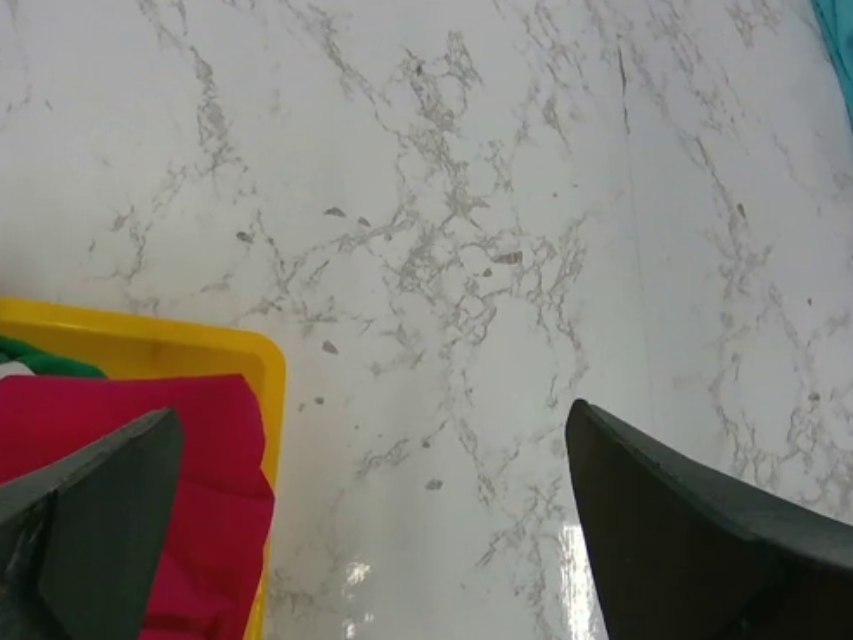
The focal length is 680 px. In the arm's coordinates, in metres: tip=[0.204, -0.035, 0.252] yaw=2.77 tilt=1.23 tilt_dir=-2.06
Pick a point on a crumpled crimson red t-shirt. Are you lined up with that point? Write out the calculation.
Crumpled crimson red t-shirt: pixel (6, 443)
Where the gripper would land if it went straight down: (256, 497)
Offset right in the picture ~ -0.094 m
Offset up in the picture ~ 0.012 m
Picture right, in the arm's axes = (cos(yaw), sin(yaw)) = (cos(2.77), sin(2.77)) = (-0.932, 0.363)
Picture up, in the arm's axes = (-sin(yaw), cos(yaw)) = (-0.363, -0.932)
Move = offset right * picture right + offset up * picture up = -0.094 * (-0.932, 0.363) + 0.012 * (-0.363, -0.932) = (0.083, -0.045) m
Target = tip + move = (0.204, -0.035) + (0.083, -0.045) = (0.287, -0.080) m
Length of the move = sqrt(0.083**2 + (-0.045)**2) = 0.094 m
Lined up (within 0.02 m)? 0.094 >= 0.02, so no
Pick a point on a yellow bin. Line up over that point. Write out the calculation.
Yellow bin: pixel (230, 346)
Where the gripper would land if it went straight down: (256, 497)
Offset right in the picture ~ -0.014 m
Offset up in the picture ~ 0.074 m
Picture right, in the arm's axes = (cos(yaw), sin(yaw)) = (cos(2.77), sin(2.77)) = (-0.932, 0.363)
Picture up, in the arm's axes = (-sin(yaw), cos(yaw)) = (-0.363, -0.932)
Move = offset right * picture right + offset up * picture up = -0.014 * (-0.932, 0.363) + 0.074 * (-0.363, -0.932) = (-0.014, -0.074) m
Target = tip + move = (0.204, -0.035) + (-0.014, -0.074) = (0.190, -0.109) m
Length of the move = sqrt((-0.014)**2 + (-0.074)**2) = 0.075 m
Lined up already (within 0.02 m)? 0.075 >= 0.02, so no
